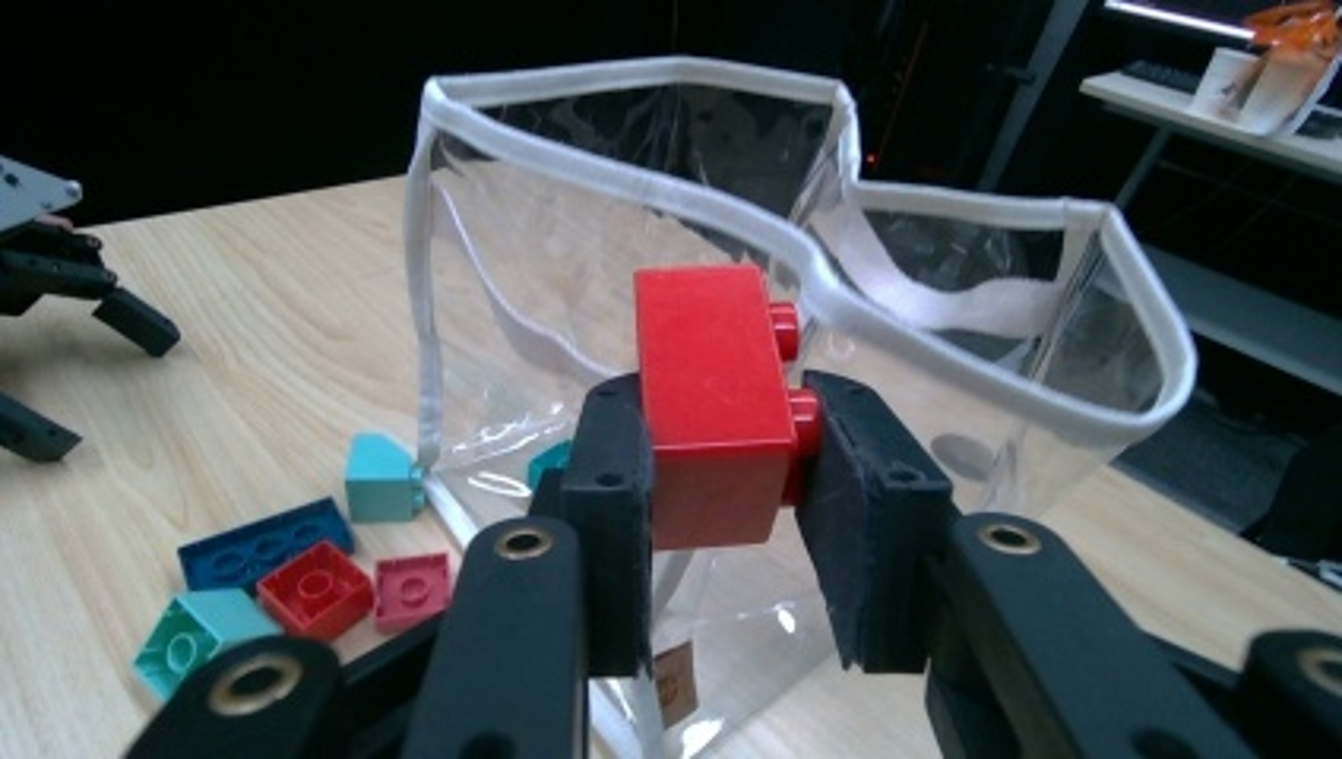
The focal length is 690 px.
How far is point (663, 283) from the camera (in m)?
0.12
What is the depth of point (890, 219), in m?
0.29
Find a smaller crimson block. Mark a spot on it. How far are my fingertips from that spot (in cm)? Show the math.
Where the fingertips would meet: pixel (724, 420), depth ≈ 11.2 cm
Smaller crimson block: pixel (314, 592), depth ≈ 29.1 cm
Ahead = object depth − fingertip depth = 29.1 − 11.2 = 17.9 cm
Right of the fingertips ≈ -16.0 cm
Down from the fingertips ≈ 8.4 cm
Distance = √(ahead² + right² + down²) = √(17.9² + (-16.0)² + 8.4²) = 25.4 cm
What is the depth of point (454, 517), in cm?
34.1
